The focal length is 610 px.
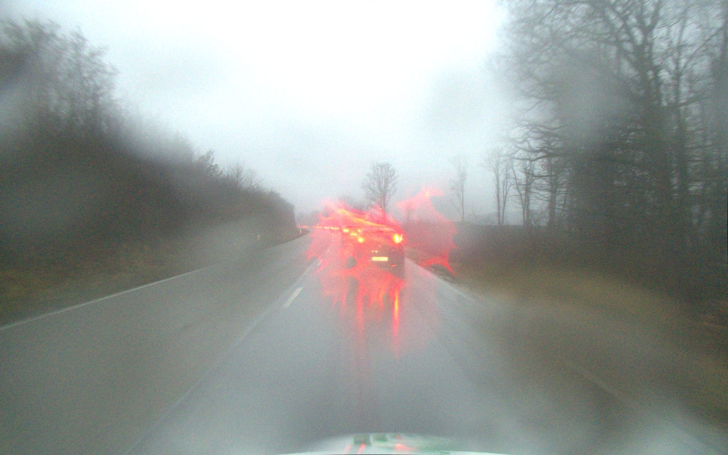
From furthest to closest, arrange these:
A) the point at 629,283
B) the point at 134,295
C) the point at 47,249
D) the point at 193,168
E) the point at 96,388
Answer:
the point at 193,168, the point at 47,249, the point at 629,283, the point at 134,295, the point at 96,388

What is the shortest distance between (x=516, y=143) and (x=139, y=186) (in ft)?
56.6

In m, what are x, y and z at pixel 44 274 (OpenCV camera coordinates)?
(-8.87, 1.32, 16.69)

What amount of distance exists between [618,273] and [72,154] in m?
18.1

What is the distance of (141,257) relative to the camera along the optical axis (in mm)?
24929

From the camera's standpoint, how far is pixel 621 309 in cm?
1666

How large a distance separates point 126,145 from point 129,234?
12.2ft

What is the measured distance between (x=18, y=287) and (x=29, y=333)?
5.90 m

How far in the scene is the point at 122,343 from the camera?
310 inches

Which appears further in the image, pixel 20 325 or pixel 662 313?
pixel 662 313

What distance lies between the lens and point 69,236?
821 inches

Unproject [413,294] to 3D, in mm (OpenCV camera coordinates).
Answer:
(1302, 2048, 18489)

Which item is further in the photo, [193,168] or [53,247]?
[193,168]

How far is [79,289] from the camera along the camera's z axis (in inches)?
590

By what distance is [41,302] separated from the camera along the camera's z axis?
11647 mm

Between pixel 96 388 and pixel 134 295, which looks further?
pixel 134 295

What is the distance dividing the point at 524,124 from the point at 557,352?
23.6 meters

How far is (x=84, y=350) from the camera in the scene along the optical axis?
7682mm

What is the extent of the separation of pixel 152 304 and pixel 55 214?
406 inches

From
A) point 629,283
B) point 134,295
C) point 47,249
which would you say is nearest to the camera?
point 134,295

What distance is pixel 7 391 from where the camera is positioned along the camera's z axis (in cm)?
571

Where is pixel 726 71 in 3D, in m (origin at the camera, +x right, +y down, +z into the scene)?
(12.21, -4.96, 20.96)

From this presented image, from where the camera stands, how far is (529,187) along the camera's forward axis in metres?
26.6
